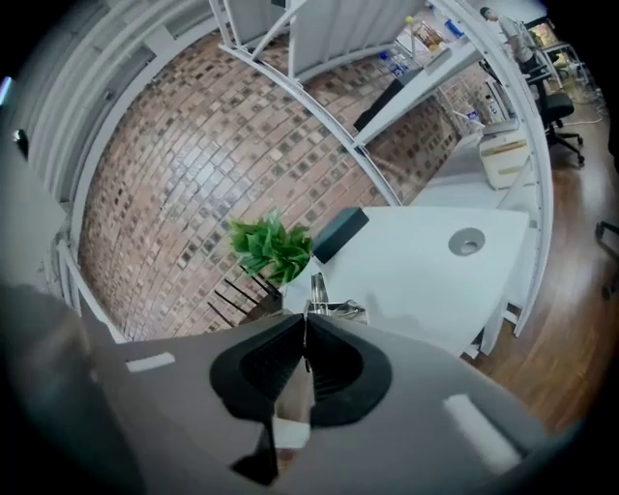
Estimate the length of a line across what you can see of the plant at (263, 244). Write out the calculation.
True size: about 20.2 cm
Endpoints: (230, 232), (309, 261)
Size in pixels = sqrt((309 - 230)^2 + (261 - 232)^2) = 84 px
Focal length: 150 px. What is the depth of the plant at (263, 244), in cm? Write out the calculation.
Distance = focal length * true size / size in pixels = 150 * 20.2 / 84 = 36.1 cm
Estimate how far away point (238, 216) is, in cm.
61.5
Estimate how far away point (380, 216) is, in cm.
47.5
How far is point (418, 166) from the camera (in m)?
0.632
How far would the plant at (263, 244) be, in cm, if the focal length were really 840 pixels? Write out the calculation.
Distance = focal length * true size / size in pixels = 840 * 20.2 / 84 = 202.0 cm
